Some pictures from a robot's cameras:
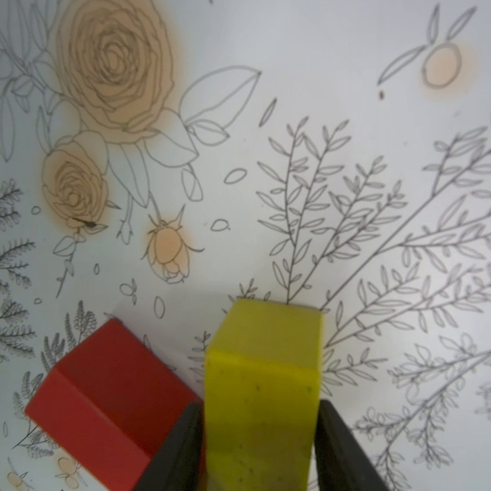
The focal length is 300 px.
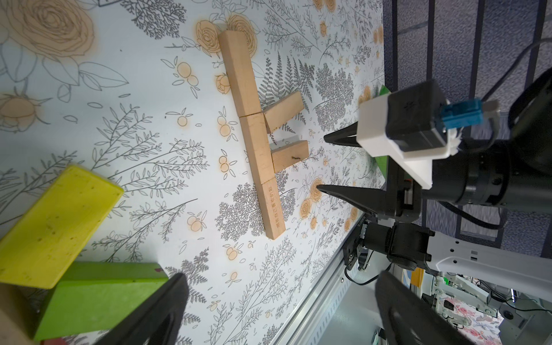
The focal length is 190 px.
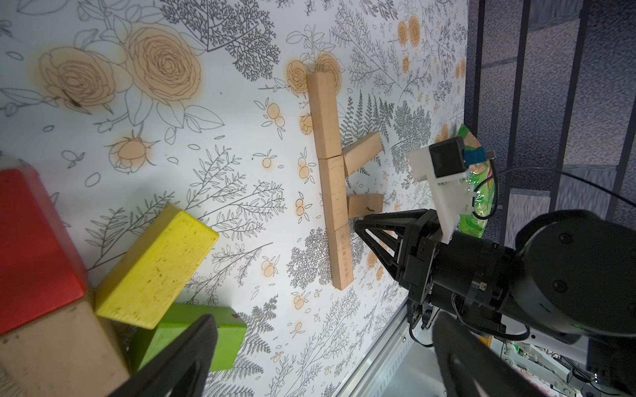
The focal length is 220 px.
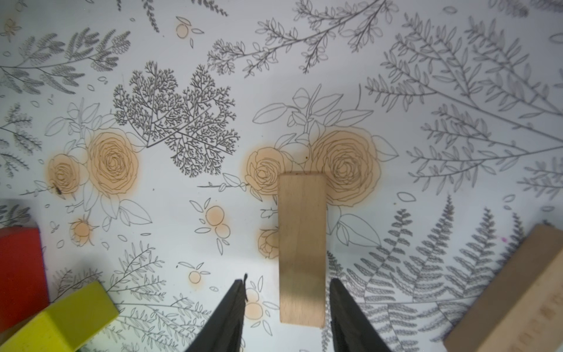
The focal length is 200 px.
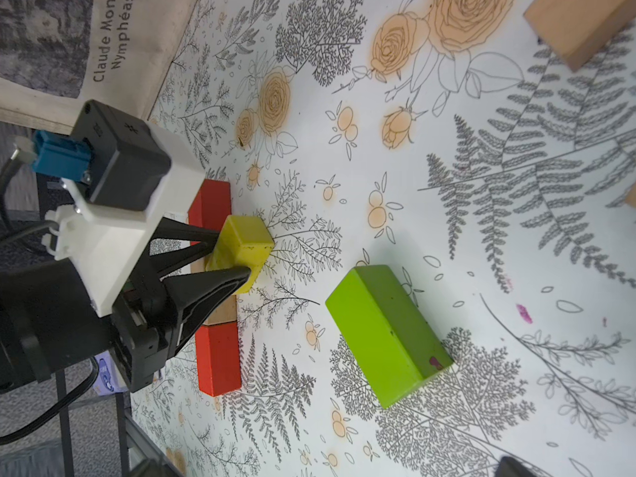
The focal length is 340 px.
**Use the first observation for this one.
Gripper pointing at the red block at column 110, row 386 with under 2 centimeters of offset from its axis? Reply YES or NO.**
NO

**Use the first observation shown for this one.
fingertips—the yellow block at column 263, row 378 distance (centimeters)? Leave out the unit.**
2.9

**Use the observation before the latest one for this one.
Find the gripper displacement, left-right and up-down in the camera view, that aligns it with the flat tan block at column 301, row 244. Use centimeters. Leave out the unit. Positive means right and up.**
(0.8, 1.4)

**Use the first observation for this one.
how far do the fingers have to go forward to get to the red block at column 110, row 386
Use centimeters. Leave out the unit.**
0.6

